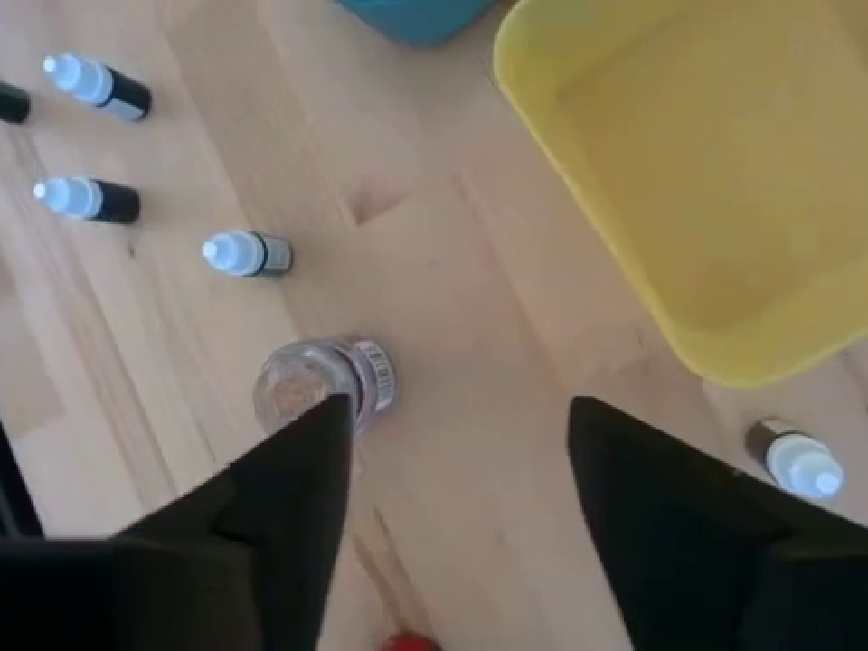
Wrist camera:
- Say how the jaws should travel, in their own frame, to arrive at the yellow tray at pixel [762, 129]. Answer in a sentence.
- Move 114 millimeters right, 47 millimeters up and 122 millimeters forward.
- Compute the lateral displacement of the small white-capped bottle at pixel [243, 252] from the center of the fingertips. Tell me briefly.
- 76 millimeters left, roughly.
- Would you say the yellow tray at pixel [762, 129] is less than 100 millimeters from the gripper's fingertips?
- No
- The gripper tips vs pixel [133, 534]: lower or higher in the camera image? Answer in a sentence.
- The gripper tips are higher in the camera image.
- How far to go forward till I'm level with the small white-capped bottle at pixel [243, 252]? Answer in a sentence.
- It's 127 millimeters.
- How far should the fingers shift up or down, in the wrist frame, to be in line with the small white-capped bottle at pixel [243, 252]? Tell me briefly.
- 1 millimeter up in the tool frame.
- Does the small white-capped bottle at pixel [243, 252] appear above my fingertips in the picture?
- Yes.
